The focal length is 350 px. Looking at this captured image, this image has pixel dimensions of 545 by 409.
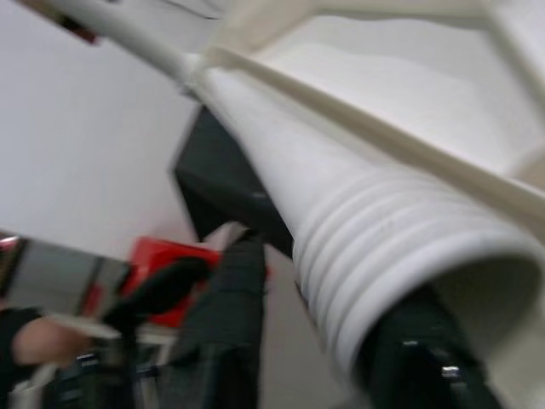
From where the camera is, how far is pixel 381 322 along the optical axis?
0.198ft

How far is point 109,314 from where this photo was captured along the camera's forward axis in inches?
8.14

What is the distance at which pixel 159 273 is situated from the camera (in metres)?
0.21

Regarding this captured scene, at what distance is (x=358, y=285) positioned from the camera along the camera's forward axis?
0.06 m

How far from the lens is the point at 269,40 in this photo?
0.25 metres
